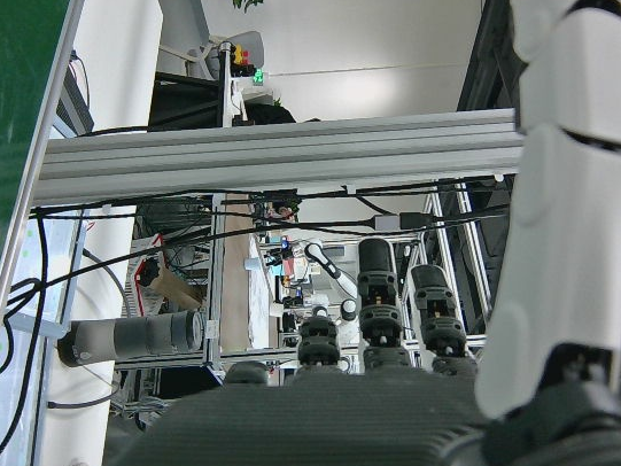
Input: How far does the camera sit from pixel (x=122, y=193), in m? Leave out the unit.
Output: 0.512
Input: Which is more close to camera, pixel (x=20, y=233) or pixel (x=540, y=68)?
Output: pixel (x=540, y=68)
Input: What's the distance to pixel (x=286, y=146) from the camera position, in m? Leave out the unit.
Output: 0.506
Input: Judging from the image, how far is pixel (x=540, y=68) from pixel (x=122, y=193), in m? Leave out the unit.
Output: 0.482
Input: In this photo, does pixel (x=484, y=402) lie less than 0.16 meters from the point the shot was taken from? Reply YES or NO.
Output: YES
